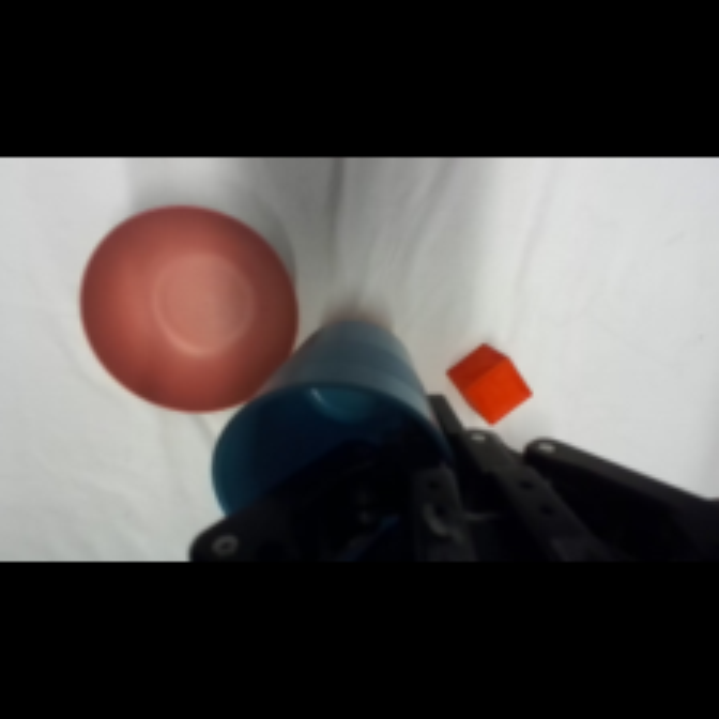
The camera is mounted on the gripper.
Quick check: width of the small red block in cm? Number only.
5.9

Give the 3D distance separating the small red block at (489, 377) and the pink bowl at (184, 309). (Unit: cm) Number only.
31.0

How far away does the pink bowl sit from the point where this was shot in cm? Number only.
37.5

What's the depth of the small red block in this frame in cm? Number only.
39.7

